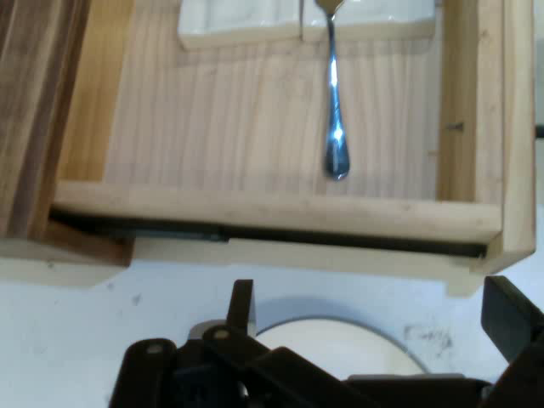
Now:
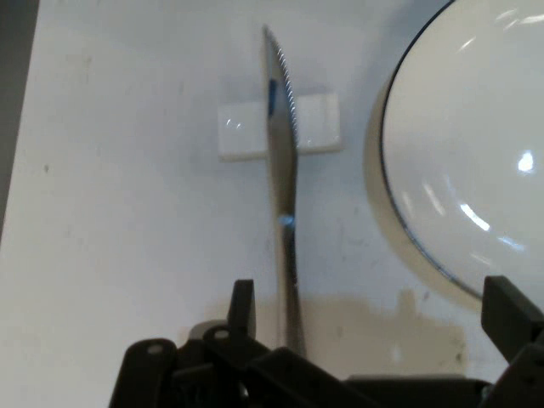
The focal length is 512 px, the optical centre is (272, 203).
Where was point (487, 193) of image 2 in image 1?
out of view
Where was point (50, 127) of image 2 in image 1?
out of view
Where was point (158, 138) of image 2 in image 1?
out of view
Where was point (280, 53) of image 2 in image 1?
out of view
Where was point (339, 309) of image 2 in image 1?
out of view
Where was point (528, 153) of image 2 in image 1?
out of view
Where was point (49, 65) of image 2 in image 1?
out of view
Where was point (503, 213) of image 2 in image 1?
out of view
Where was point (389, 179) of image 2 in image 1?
out of view
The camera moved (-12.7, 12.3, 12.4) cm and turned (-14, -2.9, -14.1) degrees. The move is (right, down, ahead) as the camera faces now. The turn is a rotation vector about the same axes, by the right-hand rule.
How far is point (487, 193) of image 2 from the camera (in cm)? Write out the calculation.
Match in image 1: out of view, so can't triangulate
Estimated depth ≈ 28.4 cm
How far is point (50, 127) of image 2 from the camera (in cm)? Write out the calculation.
Match in image 1: out of view, so can't triangulate
Estimated depth ≈ 34.8 cm
